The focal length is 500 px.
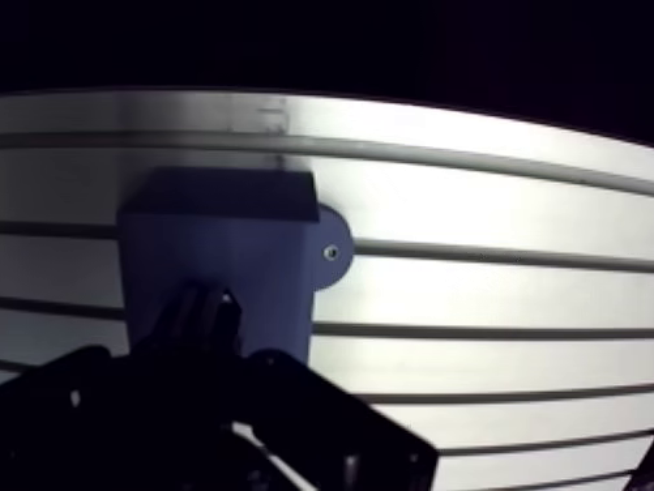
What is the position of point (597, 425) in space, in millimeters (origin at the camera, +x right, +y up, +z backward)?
(208, -134, -324)

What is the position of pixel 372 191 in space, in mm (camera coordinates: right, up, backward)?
(22, 26, -244)

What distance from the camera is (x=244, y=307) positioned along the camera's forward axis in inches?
7.26

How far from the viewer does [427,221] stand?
0.823 ft

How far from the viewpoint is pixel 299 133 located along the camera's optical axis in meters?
0.231

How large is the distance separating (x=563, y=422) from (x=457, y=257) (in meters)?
0.167

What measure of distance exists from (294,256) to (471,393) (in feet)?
0.602

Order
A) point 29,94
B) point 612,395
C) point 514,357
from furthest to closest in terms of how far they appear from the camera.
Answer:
point 612,395
point 514,357
point 29,94

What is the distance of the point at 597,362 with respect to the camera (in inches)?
11.74

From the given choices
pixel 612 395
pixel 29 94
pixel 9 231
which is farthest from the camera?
pixel 612 395

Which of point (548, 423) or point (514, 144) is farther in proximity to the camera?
point (548, 423)

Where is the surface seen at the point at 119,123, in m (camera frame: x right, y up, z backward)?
(-0.099, 0.060, -0.222)

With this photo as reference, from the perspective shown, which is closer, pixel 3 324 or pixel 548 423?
pixel 3 324

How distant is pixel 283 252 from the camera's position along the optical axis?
0.583 ft

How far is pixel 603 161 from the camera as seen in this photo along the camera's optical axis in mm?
243

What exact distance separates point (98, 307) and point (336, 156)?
16.0 centimetres

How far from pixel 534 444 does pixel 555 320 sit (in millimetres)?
116

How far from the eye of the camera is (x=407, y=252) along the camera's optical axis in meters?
0.264

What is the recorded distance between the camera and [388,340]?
0.279 m

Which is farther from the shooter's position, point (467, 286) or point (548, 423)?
point (548, 423)

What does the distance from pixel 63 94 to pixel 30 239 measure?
84 mm

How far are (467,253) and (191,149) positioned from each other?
0.507ft

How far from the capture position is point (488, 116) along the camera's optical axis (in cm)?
23.2
